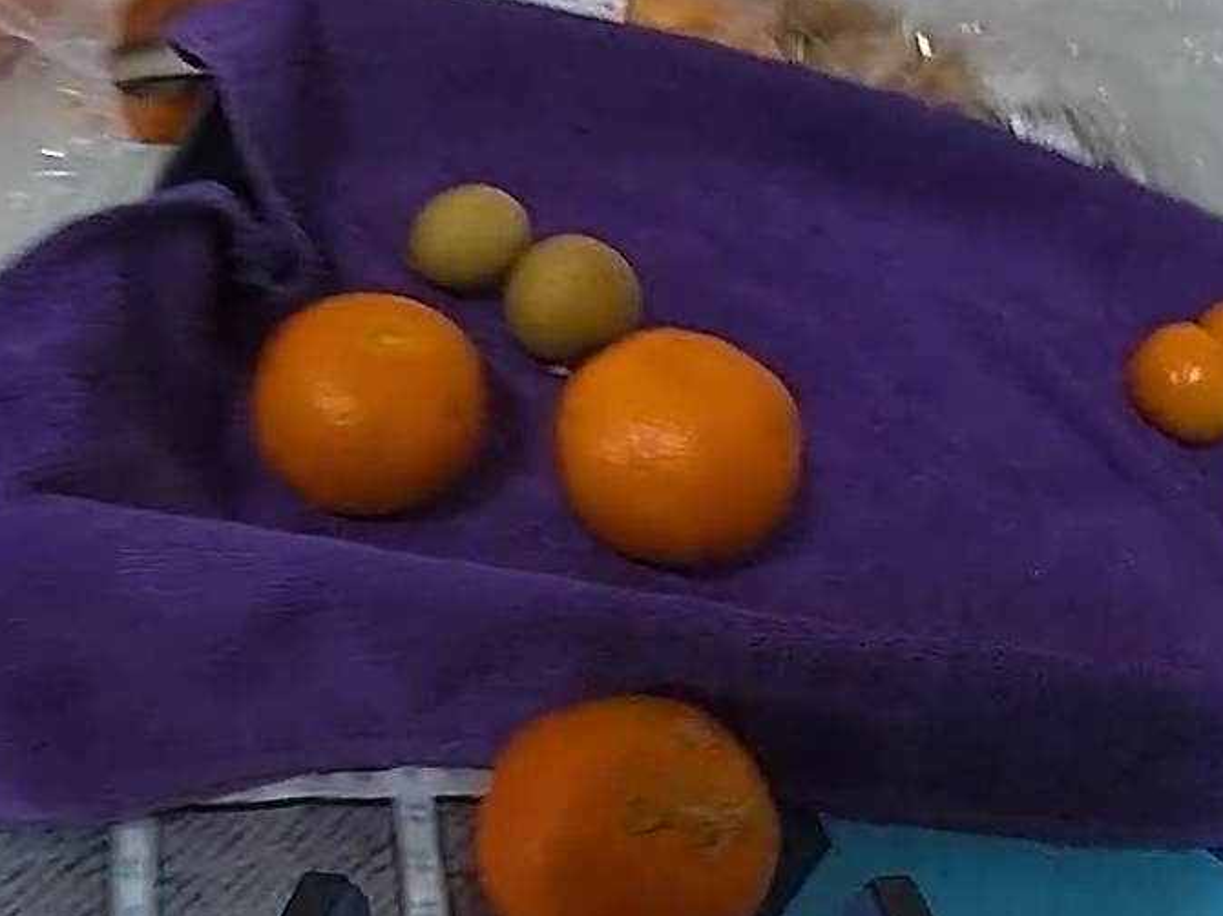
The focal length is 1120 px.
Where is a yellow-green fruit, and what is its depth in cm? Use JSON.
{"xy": [570, 300], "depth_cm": 21.4}
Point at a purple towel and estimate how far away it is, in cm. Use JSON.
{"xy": [1015, 612], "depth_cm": 21.9}
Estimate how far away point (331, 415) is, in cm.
17.2
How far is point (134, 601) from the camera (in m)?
0.134
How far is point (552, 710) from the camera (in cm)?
15.7
